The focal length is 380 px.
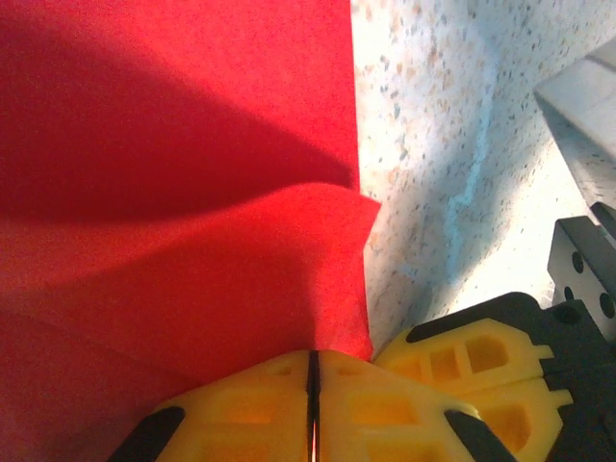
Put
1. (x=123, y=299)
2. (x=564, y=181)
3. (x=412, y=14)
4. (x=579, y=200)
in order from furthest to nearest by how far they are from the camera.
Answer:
(x=579, y=200) → (x=564, y=181) → (x=412, y=14) → (x=123, y=299)

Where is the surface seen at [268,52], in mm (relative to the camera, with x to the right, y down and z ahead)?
(-6, -27, 57)

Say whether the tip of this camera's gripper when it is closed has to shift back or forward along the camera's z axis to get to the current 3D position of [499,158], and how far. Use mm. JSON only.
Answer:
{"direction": "forward", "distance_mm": 43}

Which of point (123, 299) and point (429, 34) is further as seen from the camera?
point (429, 34)

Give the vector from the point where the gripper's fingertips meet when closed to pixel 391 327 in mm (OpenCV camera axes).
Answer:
(26, -2, 30)

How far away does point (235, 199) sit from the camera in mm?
62

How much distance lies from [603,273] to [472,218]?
0.154 feet

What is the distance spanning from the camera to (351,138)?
0.077m

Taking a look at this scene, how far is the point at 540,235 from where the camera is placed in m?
0.223

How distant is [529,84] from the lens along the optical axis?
5.19 inches

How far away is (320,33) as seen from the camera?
0.063 meters

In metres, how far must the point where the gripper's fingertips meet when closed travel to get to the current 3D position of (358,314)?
0.019

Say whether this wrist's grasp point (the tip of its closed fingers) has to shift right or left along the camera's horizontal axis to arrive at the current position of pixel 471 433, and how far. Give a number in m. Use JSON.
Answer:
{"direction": "right", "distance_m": 0.023}

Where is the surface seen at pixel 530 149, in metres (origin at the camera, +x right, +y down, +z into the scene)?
(0.094, -0.034, 0.157)

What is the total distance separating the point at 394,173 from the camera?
0.092 m

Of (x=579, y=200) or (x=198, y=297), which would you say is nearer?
(x=198, y=297)

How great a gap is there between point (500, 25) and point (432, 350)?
0.094 metres

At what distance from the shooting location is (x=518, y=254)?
20.1 centimetres

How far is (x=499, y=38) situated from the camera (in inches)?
4.15

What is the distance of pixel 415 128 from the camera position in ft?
0.301

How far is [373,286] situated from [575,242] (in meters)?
0.061

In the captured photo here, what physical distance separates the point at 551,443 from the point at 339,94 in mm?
84

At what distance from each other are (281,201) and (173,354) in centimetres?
3.3

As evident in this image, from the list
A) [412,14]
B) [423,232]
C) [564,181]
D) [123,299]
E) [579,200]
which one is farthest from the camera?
[579,200]

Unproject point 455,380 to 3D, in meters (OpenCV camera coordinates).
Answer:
(0.039, 0.040, 0.099)

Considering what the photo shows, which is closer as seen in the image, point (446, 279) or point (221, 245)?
point (221, 245)
